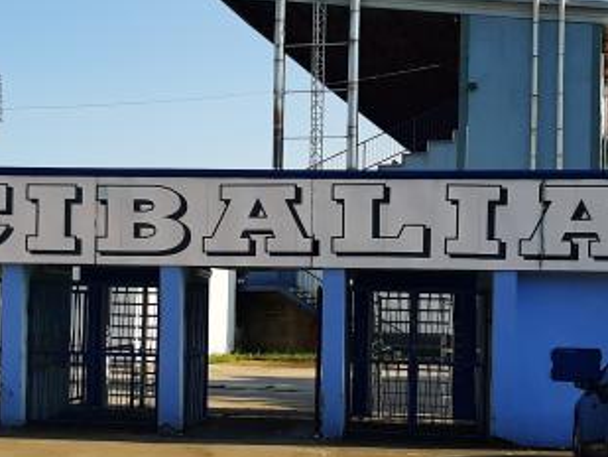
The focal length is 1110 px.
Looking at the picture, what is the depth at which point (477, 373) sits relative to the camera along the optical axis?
57.0 ft

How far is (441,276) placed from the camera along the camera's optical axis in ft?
56.1

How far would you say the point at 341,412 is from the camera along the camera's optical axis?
15721mm

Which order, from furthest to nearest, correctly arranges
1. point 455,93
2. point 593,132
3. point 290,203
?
point 455,93, point 593,132, point 290,203

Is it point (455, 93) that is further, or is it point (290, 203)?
point (455, 93)

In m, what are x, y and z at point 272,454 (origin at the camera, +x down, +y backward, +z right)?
(2.86, -14.02, -0.40)

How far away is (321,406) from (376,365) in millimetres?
1886

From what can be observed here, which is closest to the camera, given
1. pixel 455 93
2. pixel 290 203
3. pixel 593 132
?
pixel 290 203

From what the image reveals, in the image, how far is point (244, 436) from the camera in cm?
1595

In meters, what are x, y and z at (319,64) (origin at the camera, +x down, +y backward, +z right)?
(-4.52, -31.02, 0.43)

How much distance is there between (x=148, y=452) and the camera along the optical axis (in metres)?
13.8

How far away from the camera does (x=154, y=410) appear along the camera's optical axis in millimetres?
17675

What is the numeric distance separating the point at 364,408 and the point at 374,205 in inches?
142

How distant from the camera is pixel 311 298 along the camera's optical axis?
41503 mm

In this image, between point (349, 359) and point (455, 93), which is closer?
point (349, 359)

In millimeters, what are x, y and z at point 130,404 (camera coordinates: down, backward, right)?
(2877, -18004, -2829)

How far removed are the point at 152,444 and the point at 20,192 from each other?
4.29 m

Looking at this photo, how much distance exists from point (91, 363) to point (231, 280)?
2671cm

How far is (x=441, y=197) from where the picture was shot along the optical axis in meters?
15.8

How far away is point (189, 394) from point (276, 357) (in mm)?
25746

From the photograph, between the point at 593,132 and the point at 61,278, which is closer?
the point at 61,278

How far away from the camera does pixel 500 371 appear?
1561cm

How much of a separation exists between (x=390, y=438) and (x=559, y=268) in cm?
340
